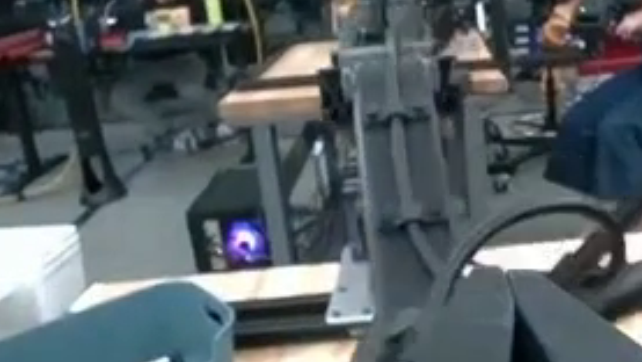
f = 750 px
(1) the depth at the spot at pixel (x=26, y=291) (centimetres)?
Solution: 268.0
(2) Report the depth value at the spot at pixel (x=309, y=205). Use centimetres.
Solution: 285.1
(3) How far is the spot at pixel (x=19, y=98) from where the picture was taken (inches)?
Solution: 167.8
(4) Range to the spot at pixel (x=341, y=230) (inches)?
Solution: 114.1
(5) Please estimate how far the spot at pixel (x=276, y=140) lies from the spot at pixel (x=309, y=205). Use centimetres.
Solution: 77.0
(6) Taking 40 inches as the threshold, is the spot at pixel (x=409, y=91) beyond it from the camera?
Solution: no
